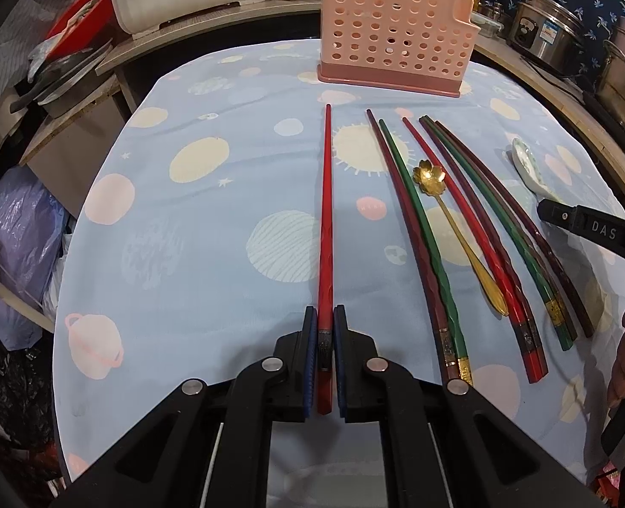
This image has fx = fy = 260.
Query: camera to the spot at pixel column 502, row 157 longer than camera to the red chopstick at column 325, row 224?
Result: Yes.
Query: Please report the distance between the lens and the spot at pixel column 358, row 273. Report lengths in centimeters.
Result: 13.8 centimeters.
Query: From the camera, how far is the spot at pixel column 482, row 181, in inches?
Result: 6.8 inches.
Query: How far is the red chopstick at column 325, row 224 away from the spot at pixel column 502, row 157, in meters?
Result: 0.197 meters.
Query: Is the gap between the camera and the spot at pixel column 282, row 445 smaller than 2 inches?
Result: No.
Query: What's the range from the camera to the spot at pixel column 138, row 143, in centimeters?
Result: 19.6 centimeters.
